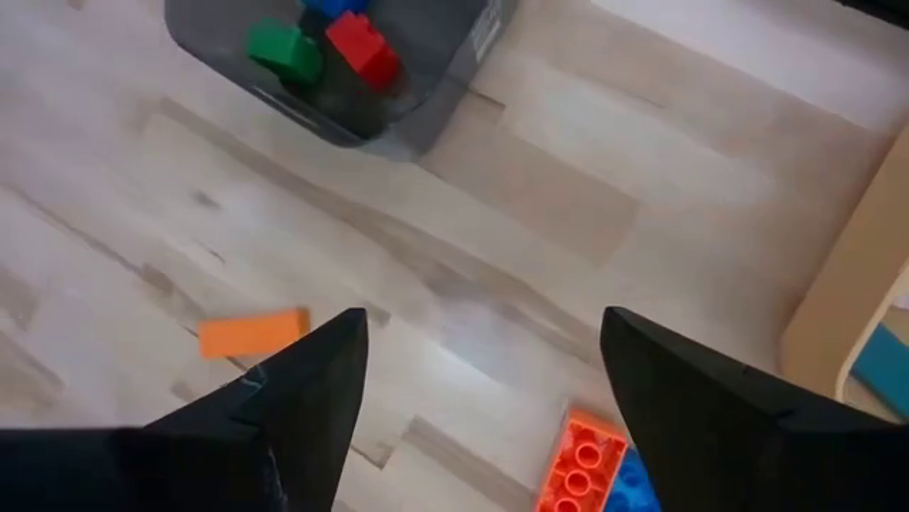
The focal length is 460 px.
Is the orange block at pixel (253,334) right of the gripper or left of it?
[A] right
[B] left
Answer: [B]
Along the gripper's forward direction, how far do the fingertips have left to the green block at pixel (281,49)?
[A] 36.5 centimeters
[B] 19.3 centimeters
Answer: [B]
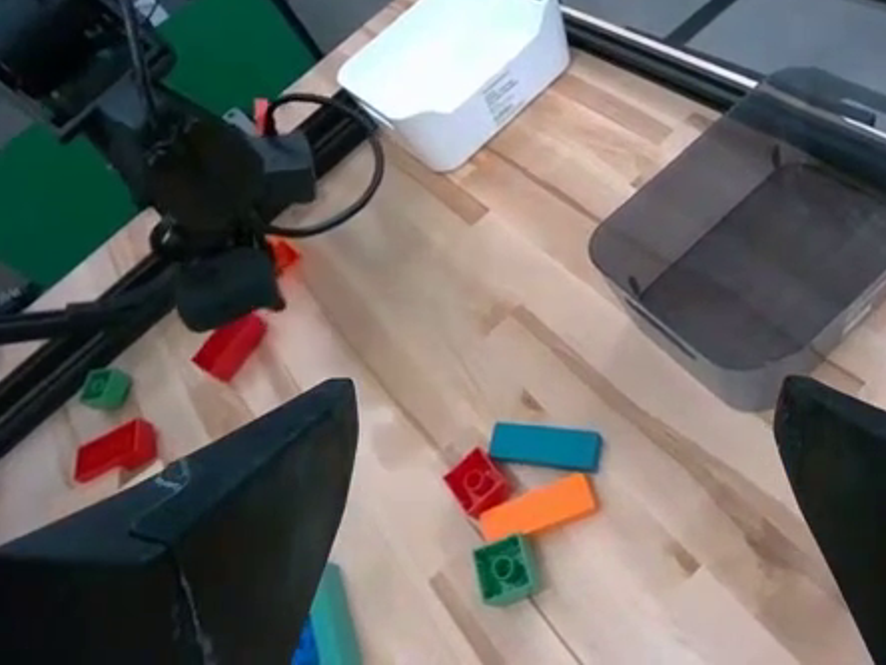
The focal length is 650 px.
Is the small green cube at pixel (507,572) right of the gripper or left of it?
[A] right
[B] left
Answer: [B]
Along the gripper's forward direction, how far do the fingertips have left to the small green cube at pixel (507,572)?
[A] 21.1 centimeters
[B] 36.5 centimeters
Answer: [A]
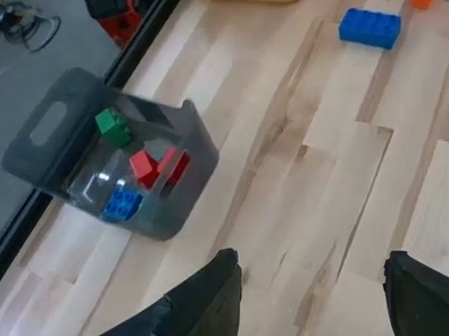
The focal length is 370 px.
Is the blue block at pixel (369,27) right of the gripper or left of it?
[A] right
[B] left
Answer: [A]
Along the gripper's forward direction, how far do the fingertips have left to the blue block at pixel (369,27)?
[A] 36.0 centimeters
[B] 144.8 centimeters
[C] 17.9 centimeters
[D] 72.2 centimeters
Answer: [A]
